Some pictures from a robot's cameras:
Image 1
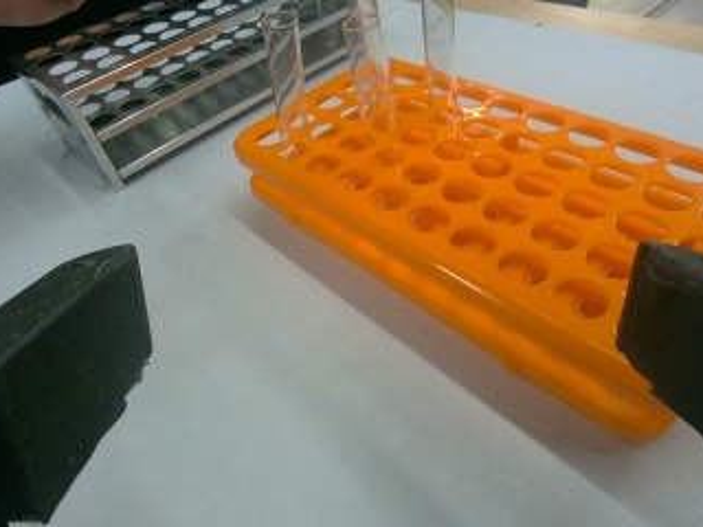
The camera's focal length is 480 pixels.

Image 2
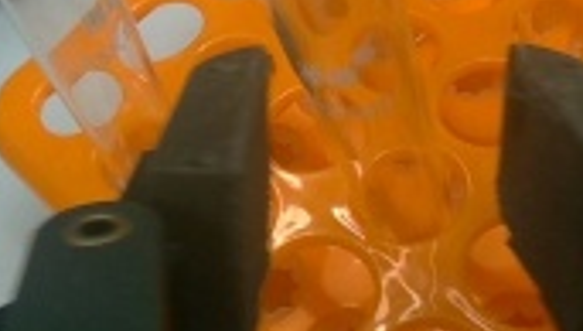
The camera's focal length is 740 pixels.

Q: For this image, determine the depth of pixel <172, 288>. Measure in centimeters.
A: 7.7 centimetres.
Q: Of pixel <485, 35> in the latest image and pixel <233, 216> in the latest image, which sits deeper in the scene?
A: Pixel <485, 35> in the latest image.
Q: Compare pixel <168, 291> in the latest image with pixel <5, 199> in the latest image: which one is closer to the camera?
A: Pixel <168, 291> in the latest image.
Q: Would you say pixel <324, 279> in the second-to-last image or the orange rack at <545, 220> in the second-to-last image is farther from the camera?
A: Pixel <324, 279> in the second-to-last image.
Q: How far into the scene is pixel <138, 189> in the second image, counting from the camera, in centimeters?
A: 7.9 centimetres.
